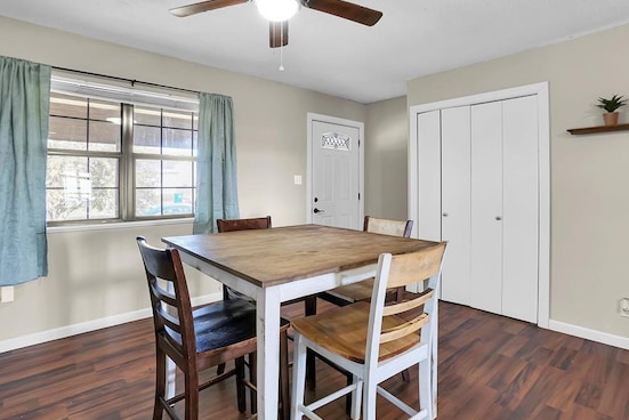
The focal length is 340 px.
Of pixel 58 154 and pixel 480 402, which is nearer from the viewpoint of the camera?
pixel 480 402

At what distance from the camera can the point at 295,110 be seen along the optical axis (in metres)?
4.11

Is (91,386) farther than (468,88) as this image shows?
No

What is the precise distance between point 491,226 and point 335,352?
2.45 m

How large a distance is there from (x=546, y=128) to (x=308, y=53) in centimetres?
210

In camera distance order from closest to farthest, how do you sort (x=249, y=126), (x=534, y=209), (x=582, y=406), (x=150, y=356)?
(x=582, y=406)
(x=150, y=356)
(x=534, y=209)
(x=249, y=126)

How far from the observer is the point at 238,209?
346 cm

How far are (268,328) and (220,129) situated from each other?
2612 millimetres

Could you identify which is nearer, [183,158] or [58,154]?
[58,154]

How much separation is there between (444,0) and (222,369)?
8.80ft

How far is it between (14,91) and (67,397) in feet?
6.64

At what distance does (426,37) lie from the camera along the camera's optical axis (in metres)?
2.66

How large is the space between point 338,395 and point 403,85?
11.4ft

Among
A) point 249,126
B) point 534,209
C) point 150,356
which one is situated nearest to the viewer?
point 150,356

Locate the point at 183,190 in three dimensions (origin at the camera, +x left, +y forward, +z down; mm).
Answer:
(1279, 3369, -199)

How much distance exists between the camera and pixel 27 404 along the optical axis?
191 cm

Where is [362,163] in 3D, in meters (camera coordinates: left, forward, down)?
(-0.69, 4.94, -0.67)

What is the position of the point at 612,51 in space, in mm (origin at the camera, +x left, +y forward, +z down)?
(-2192, 2466, -1165)

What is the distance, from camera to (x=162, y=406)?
150 cm

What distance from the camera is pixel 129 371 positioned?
2.24 m

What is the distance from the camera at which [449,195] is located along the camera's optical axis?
3.43 meters

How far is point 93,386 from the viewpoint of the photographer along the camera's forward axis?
2073 millimetres

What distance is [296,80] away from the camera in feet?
12.7
